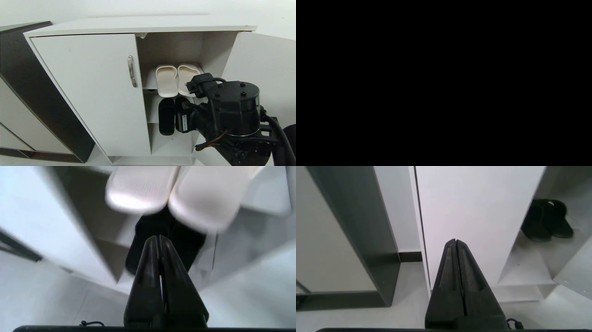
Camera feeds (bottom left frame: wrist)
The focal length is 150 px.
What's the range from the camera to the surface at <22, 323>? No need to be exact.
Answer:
Approx. 671 mm.
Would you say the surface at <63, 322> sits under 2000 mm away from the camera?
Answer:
Yes.
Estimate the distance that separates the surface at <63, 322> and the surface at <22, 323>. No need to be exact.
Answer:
Approx. 188 mm.
